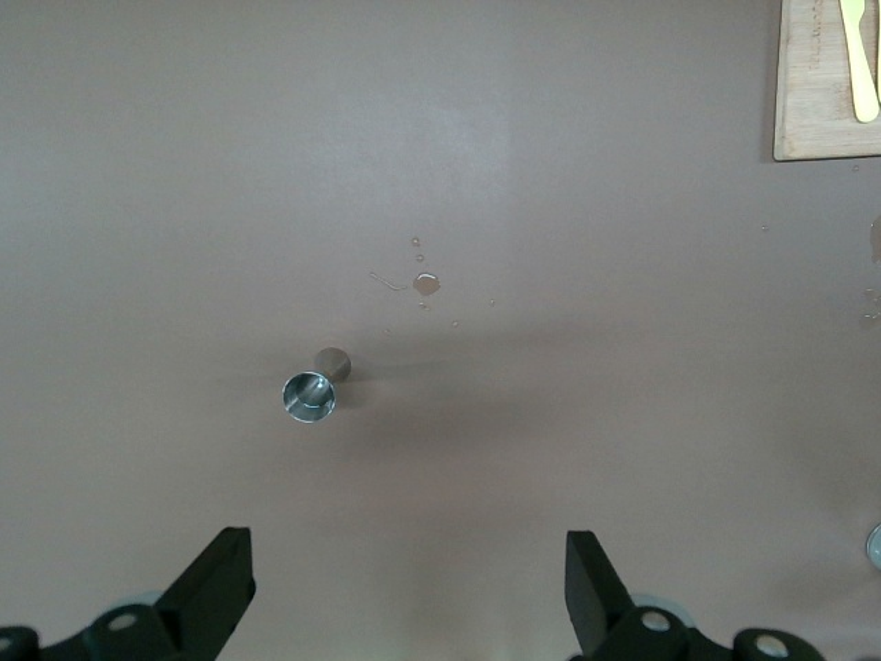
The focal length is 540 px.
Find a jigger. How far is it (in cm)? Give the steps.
Pixel: (307, 395)
Edges: (306, 371), (335, 401)
Size in pixels = sqrt((335 - 306)^2 + (401 - 371)^2) = 42 px
True size: about 3.9 cm
Distance from the camera = focal length * true size / size in pixels = 540 * 3.9 / 42 = 50.1 cm
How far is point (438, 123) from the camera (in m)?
0.541
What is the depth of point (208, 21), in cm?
51.3
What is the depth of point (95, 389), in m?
0.589
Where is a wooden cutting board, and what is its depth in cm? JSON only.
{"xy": [818, 127], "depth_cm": 54.0}
